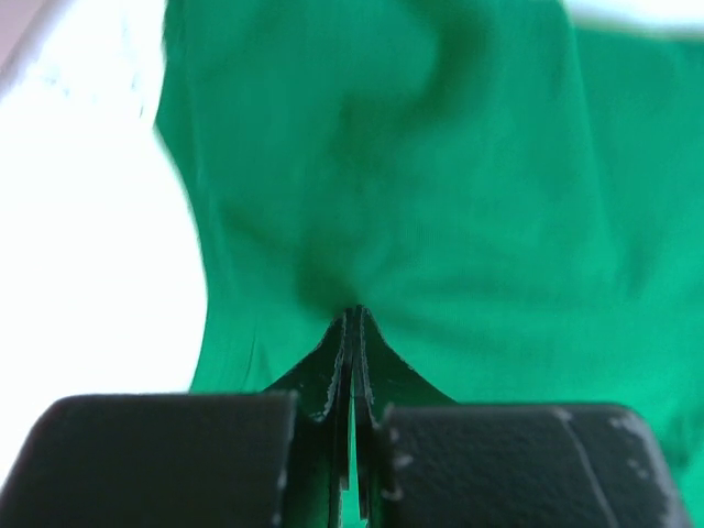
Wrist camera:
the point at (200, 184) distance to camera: 13.9 cm
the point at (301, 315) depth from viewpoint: 16.1 cm
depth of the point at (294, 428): 3.6 cm
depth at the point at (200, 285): 15.7 cm
